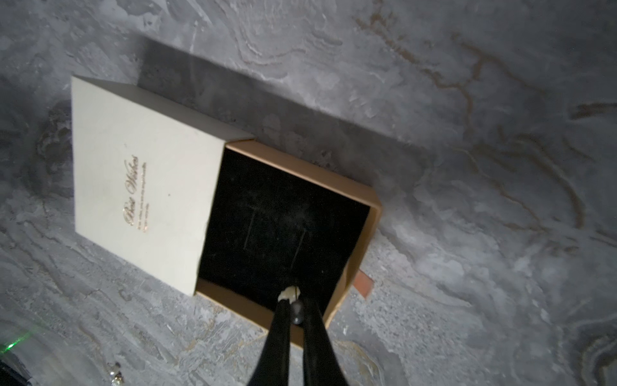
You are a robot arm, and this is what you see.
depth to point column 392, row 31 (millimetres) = 102
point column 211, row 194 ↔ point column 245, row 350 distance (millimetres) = 139
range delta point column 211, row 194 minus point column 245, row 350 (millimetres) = -69
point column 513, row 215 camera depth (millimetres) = 108
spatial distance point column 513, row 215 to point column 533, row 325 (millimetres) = 62
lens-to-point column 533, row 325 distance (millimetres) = 118
